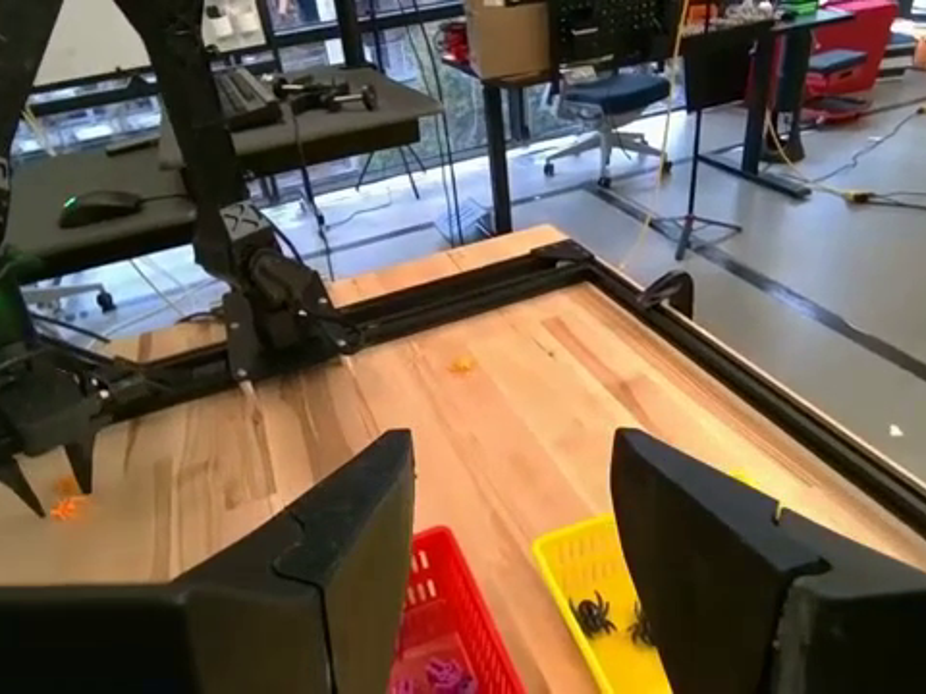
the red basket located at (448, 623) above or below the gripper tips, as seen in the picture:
below
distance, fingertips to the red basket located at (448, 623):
13.2 in
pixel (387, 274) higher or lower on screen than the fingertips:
higher
